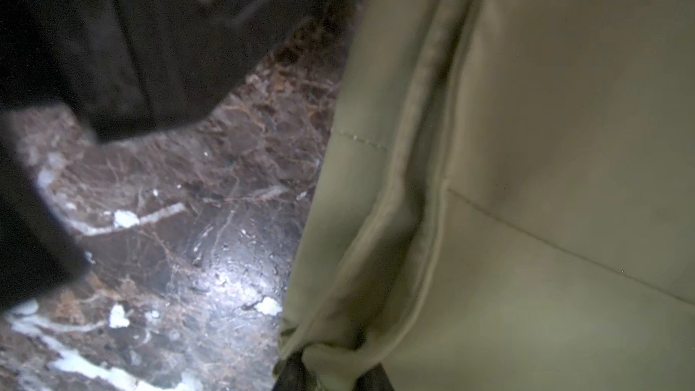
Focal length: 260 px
Is the olive-green cloth skirt at (541,230) on the gripper's right or left side?
Options: left | right
right
Along the approach direction, how far must the gripper still advance to reach the olive-green cloth skirt at (541,230)?
1.3 centimetres
How far should the fingers shift up or down, in the wrist frame, to be in line with the olive-green cloth skirt at (541,230)?
Options: 4.6 centimetres up | 4.6 centimetres down
4.6 centimetres up
